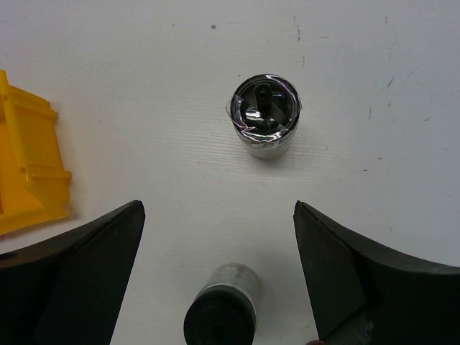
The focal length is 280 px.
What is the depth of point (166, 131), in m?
0.372
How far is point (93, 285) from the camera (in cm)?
9.5
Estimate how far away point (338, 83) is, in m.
0.344
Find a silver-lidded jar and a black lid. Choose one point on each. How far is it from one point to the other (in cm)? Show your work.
Silver-lidded jar: at (264, 108), depth ~ 23.0 cm
Black lid: at (221, 316), depth ~ 23.6 cm
Gap across the image ~ 17.7 cm
Depth gap = 23.6 - 23.0 = 0.6 cm
Distance = sqrt(gap across the image**2 + depth gap**2) = sqrt(17.7**2 + 0.6**2) = 17.7 cm
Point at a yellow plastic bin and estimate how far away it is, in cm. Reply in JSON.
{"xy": [34, 179], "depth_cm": 31.9}
